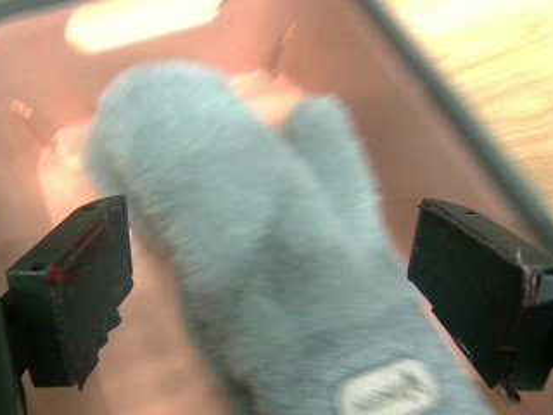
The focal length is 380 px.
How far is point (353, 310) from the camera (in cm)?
14.3
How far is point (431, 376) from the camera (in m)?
0.134
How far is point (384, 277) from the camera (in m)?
0.155
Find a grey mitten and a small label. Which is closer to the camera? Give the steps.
Grey mitten: pixel (253, 201), depth ~ 15.4 cm
Small label: pixel (396, 389), depth ~ 12.9 cm
Comparison: 12.9 < 15.4
Answer: small label
